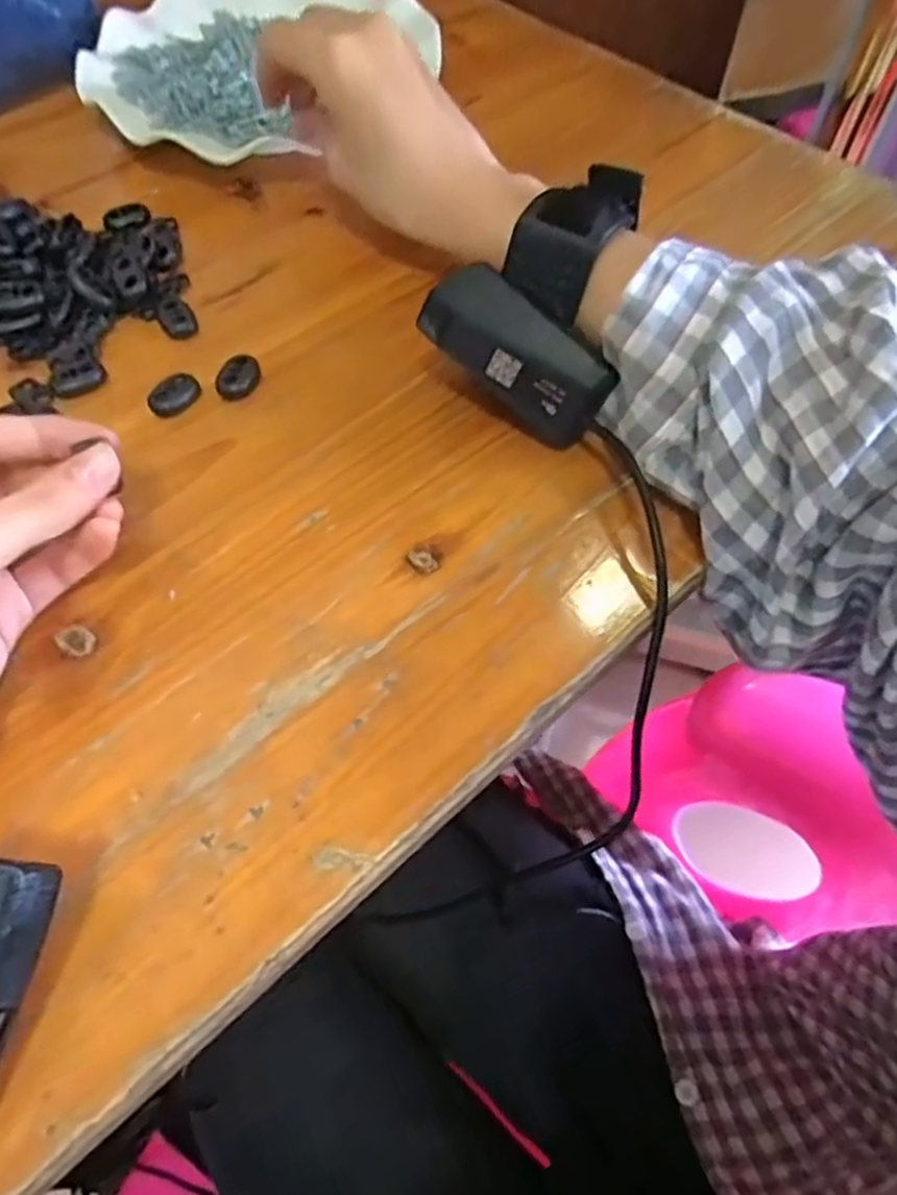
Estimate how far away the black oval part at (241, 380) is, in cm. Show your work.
Opposite edges: (238, 354), (238, 400)
True span ≈ 1.9 cm
Apparent span = 400 - 354 = 46 px
Focal length ≈ 750 px
Distance from the camera = focal length · true span / apparent span = 750 · 1.9 / 46 = 31.0 cm
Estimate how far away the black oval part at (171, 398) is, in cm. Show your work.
Opposite edges: (150, 410), (197, 380)
True span ≈ 2.3 cm
Apparent span = √((197 - 150)² + (410 - 380)²) = 56 px
Distance from the camera = focal length · true span / apparent span = 750 · 2.3 / 56 = 30.8 cm
